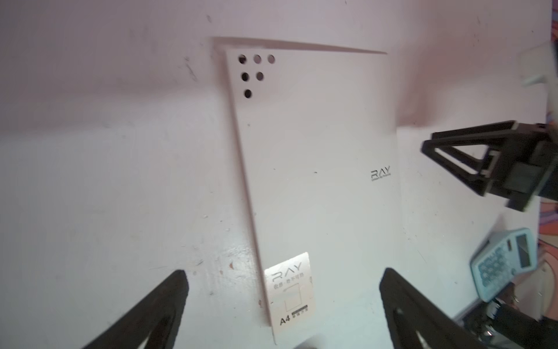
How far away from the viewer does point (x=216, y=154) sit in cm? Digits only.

20.6

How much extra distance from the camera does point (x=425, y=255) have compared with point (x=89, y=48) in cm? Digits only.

19.8

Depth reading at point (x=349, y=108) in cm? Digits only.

25.7

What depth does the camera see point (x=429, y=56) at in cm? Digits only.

31.2

